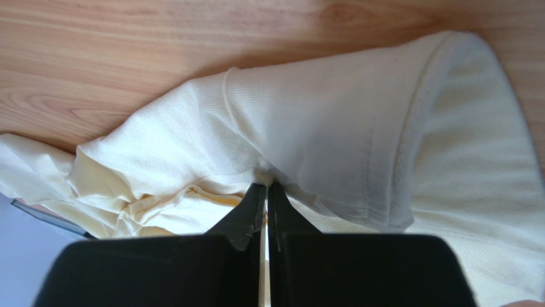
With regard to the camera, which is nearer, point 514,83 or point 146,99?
point 514,83

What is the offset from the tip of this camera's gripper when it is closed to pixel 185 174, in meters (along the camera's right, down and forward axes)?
(-0.047, -0.005, 0.008)

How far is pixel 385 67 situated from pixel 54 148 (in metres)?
0.262

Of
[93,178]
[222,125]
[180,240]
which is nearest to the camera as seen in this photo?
[180,240]

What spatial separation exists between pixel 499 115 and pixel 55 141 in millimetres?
272

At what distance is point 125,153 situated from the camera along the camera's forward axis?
162 millimetres

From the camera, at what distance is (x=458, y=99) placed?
0.074 metres

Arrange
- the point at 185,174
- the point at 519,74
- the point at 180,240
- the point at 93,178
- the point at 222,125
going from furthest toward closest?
1. the point at 93,178
2. the point at 185,174
3. the point at 222,125
4. the point at 519,74
5. the point at 180,240

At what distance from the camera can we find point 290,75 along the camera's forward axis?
3.43 inches

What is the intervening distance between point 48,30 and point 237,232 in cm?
11.6

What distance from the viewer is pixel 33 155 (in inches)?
9.15

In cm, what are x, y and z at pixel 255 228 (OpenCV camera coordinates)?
(-0.4, 2.3, 8.2)

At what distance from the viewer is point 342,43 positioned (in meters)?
0.076

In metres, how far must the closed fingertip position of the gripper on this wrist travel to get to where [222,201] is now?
0.031

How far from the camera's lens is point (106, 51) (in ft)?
0.365

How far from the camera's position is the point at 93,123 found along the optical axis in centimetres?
16.7

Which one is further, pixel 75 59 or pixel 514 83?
pixel 75 59

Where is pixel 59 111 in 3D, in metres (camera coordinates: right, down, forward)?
(-0.130, -0.026, 0.169)

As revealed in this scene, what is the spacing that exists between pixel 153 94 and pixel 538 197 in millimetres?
150

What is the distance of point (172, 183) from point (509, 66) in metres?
0.164

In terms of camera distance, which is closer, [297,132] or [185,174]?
[297,132]

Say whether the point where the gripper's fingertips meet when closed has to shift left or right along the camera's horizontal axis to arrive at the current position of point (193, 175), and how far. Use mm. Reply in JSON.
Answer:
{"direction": "left", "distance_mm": 42}

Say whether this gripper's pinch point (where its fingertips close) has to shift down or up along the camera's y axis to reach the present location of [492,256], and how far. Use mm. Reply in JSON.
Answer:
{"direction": "down", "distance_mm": 29}

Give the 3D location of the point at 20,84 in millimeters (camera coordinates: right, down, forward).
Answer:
(-145, -40, 159)

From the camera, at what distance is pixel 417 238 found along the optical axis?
34mm

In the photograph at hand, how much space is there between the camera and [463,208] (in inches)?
4.06

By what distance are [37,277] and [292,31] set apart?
3.198ft
